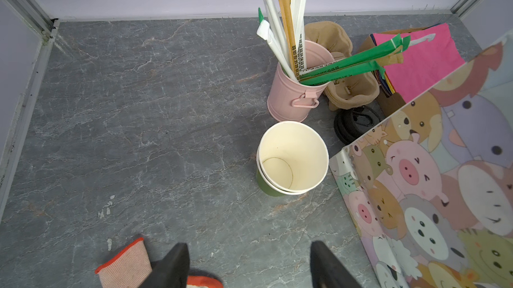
Q: Aligning with the pink bucket at (293, 96). Lateral correction? Vertical correction?
A: 0.08 metres to the right, 0.01 metres up.
Q: In gripper-forward terms, how far away is the pink bucket at (293, 96) from the tips?
A: 0.26 metres.
